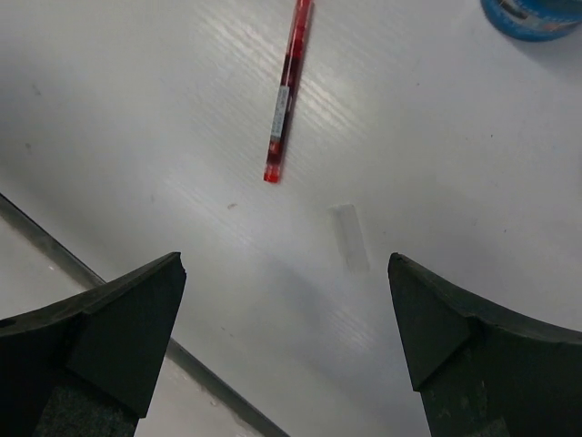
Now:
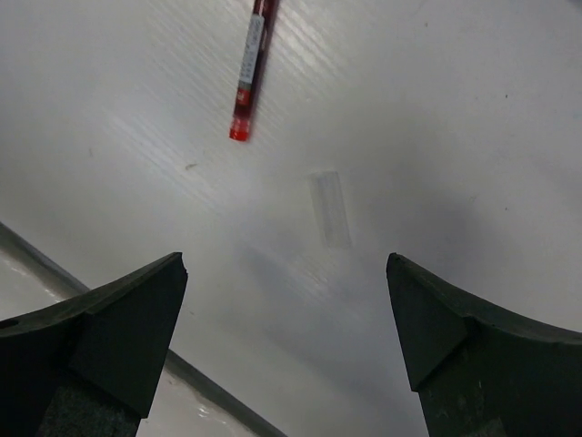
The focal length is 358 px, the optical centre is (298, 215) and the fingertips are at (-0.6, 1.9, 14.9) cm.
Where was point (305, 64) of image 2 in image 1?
[322, 120]
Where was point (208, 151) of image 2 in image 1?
[246, 192]
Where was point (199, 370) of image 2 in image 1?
[236, 391]
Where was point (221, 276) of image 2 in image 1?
[254, 299]
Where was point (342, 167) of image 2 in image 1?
[357, 201]
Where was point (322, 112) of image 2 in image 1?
[338, 156]
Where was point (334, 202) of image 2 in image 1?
[352, 232]
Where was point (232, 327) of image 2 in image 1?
[264, 347]
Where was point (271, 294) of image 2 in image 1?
[298, 315]
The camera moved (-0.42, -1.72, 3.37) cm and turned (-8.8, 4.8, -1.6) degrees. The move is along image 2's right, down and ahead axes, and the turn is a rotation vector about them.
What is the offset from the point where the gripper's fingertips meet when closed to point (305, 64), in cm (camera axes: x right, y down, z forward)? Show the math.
Match in image 1: (322, 120)
Lens distortion: small
With the camera's turn undone = (322, 120) rotated by (8.8, -4.8, 1.6) degrees = (296, 59)
Parallax in x = 296 - 305 = -9 px, too small to triangulate
Estimated depth ~ 17.3 cm
Right of the camera = (x - centre x) * depth / focal length = (305 - 298) * 17.3 / 358 = 0.3 cm
Down from the camera = (y - centre y) * depth / focal length = (64 - 215) * 17.3 / 358 = -7.3 cm
Offset = (right, down, depth) - fingertips = (0.3, -7.3, 17.3) - (-0.6, 1.9, 14.9) = (0.9, -9.2, 2.4) cm
Between the fingers? no
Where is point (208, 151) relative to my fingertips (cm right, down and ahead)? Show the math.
Match in image 1: (246, 192)
Lens distortion: small
With the camera's turn undone = (246, 192) rotated by (8.8, -4.8, 1.6) degrees = (215, 133)
Parallax in y = 133 - 151 = -18 px
Pixels from centre = 133 - 215 = -82 px
Depth = (focal length * move down - pixels from centre * move ahead) / parallax = (358 * (-1.72) - (-82) * 3.37) / (-18) = (-615.76 - (-276.34)) / (-18) = -339.42 / (-18) = 18.9 cm
Right of the camera = (x - centre x) * depth / focal length = (208 - 298) * 18.9 / 358 = -4.8 cm
Down from the camera = (y - centre y) * depth / focal length = (151 - 215) * 18.9 / 358 = -3.4 cm
Offset = (right, down, depth) - fingertips = (-4.8, -3.4, 18.9) - (-0.6, 1.9, 14.9) = (-4.2, -5.3, 4.0) cm
Between the fingers? no
